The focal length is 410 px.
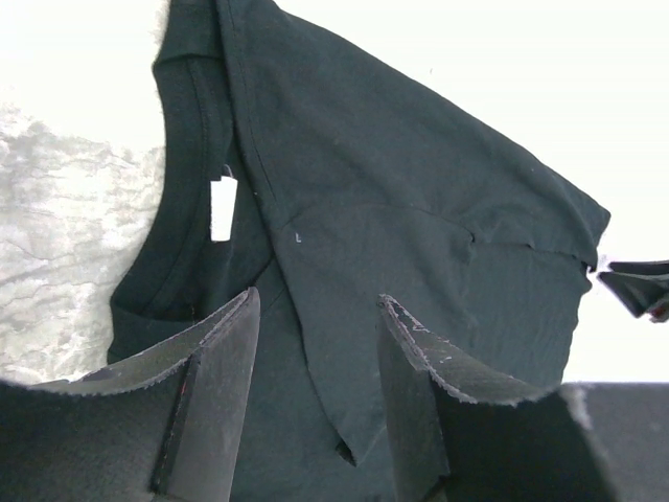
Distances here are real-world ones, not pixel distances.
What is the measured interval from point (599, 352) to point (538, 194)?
1.556ft

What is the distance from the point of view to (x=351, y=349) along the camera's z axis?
1.040ft

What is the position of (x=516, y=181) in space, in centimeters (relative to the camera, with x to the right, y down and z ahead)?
(19.8, -7.8, 43.8)

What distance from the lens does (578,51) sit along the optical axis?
0.476 meters

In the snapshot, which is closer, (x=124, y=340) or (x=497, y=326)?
(x=124, y=340)

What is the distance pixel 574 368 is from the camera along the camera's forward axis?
0.727 m

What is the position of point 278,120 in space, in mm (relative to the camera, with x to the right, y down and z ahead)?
(-31, -76, 234)

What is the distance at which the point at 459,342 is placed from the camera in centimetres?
42.2

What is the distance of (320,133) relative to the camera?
0.838 feet

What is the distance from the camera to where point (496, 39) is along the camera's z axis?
0.386 m

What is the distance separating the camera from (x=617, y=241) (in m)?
0.755

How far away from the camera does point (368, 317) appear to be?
32.5 cm

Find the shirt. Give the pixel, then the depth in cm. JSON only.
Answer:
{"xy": [418, 230], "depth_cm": 34.2}

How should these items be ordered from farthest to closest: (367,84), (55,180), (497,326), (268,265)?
(497,326) > (367,84) > (268,265) > (55,180)

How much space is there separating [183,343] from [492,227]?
37.9 centimetres

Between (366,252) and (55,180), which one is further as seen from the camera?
(366,252)

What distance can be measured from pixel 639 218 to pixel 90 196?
0.863 metres

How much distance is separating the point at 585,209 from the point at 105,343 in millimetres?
649
